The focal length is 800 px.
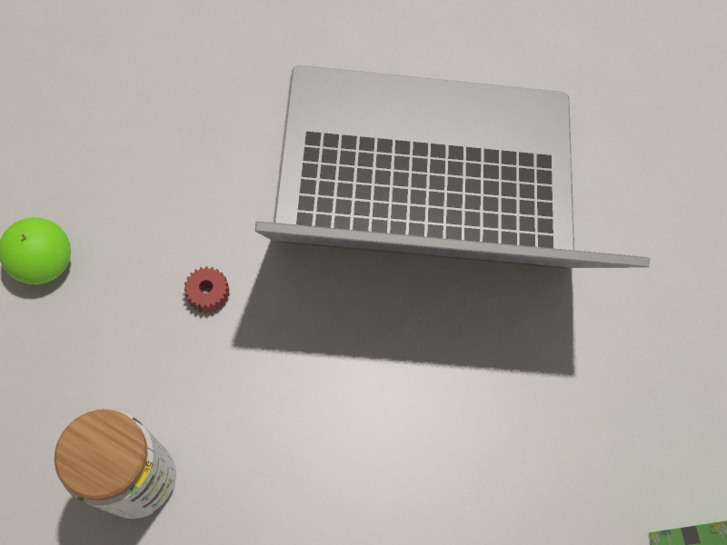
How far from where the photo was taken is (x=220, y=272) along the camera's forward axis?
0.792 metres

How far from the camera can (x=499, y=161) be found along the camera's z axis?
0.849 meters

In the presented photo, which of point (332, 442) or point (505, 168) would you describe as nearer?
point (332, 442)

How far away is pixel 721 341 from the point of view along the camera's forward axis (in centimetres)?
80.5

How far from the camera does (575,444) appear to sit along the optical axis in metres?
0.756

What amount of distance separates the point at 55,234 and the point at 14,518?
25.4 cm

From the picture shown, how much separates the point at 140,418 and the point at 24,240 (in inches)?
7.61

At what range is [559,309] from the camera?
2.641 feet

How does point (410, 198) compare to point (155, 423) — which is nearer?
point (155, 423)

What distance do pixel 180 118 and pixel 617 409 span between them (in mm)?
537

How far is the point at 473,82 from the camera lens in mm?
898

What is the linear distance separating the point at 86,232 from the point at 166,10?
11.08 inches

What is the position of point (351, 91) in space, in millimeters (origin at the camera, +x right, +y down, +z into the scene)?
(-13, -197, 867)

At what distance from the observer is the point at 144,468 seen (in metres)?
0.591

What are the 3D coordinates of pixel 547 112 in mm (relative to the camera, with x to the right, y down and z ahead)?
(202, -176, 876)

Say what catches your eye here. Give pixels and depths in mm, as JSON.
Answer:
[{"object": "jar", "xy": [114, 464], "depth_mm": 575}, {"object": "gear", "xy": [203, 282], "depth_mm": 769}, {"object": "laptop", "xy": [429, 170], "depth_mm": 838}]

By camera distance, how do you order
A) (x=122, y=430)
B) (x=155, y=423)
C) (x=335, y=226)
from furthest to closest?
(x=335, y=226)
(x=155, y=423)
(x=122, y=430)

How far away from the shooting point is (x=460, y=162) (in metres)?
0.844
